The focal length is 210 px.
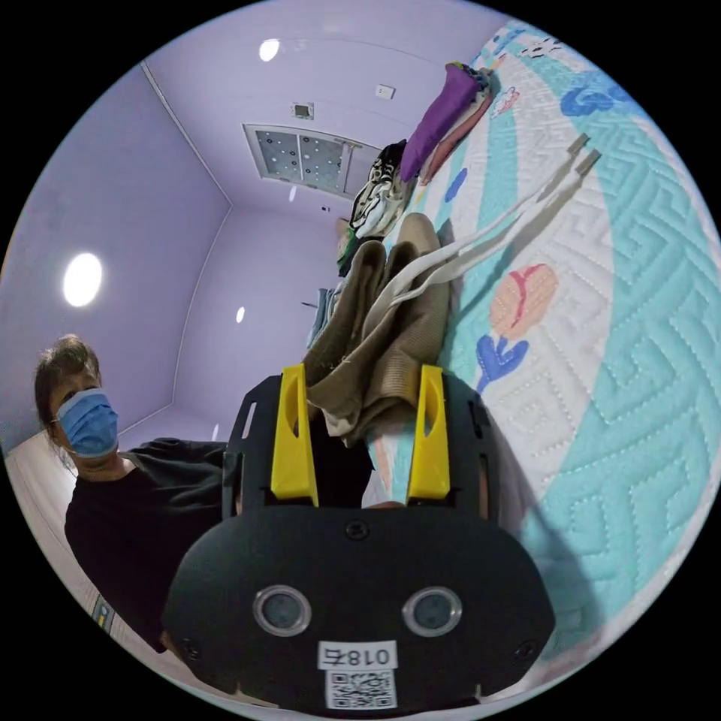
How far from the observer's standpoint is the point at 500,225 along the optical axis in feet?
0.42

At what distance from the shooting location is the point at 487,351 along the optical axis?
118 mm

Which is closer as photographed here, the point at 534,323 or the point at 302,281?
the point at 534,323

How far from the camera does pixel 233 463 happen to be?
65mm

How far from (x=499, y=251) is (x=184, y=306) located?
3.73 metres

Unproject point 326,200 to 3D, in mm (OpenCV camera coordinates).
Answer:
(-397, -2003, 2054)

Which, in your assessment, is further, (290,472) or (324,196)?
(324,196)

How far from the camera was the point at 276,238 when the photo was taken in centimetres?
266.1

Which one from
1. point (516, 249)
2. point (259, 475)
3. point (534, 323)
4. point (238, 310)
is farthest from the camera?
point (238, 310)

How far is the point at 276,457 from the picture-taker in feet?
0.22

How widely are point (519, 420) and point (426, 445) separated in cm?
5.0

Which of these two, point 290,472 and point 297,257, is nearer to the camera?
point 290,472

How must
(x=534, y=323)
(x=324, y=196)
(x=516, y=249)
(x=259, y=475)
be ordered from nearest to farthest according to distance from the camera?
(x=259, y=475) < (x=534, y=323) < (x=516, y=249) < (x=324, y=196)

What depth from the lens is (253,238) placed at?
2.60 metres

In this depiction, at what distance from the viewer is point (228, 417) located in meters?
2.95

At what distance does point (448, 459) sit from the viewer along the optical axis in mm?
68

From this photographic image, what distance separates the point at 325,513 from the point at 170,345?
3.70 m

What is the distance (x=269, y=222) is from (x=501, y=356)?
142.16 inches

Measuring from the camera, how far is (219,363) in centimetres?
281.2

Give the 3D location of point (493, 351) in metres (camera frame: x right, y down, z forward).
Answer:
(0.080, -0.010, 0.113)

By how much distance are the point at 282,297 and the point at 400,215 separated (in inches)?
102.78

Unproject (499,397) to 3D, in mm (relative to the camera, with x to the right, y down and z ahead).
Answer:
(74, 15, 97)

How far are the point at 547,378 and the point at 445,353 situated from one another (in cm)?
9.3
